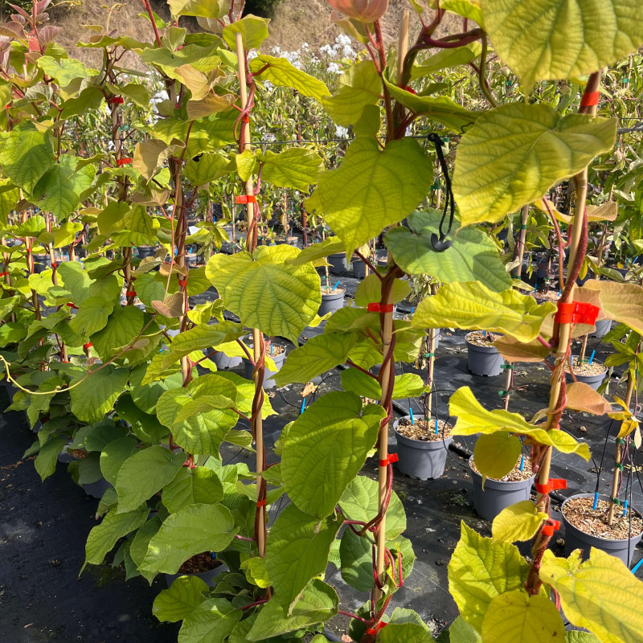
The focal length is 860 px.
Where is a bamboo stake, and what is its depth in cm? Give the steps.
Position in the image: (387, 352)
Edge pixels: (378, 597), (407, 10)
Apparent size = sqrt((407 - 378)^2 + (597 - 10)^2) = 588 px
True size ≈ 93.4 cm
Distance from the camera = focal length * true size / apparent size = 860 * 93.4 / 588 = 136.6 cm
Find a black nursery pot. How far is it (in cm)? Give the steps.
Position in the image: (497, 493)
Edge pixels: (473, 496), (530, 490)
Apparent size = sqrt((530 - 473)^2 + (496 - 490)^2) = 57 px
True size ≈ 18.9 cm
Distance from the camera = focal length * true size / apparent size = 860 * 18.9 / 57 = 285.2 cm
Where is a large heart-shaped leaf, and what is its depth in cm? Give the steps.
Position in the image: (522, 157)
Edge pixels: (453, 190), (616, 119)
Apparent size = sqrt((616 - 453)^2 + (190 - 119)^2) = 178 px
True size ≈ 20.3 cm
Distance from the camera = focal length * true size / apparent size = 860 * 20.3 / 178 = 98.1 cm
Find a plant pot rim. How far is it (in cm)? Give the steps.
Position in the image: (500, 481)
Edge pixels: (469, 470), (530, 485)
Apparent size = sqrt((530 - 469)^2 + (485 - 470)^2) = 63 px
True size ≈ 20.5 cm
Distance from the camera = focal length * true size / apparent size = 860 * 20.5 / 63 = 279.8 cm
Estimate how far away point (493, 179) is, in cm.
98.7
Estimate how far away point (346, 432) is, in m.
1.291
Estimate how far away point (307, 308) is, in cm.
141.4
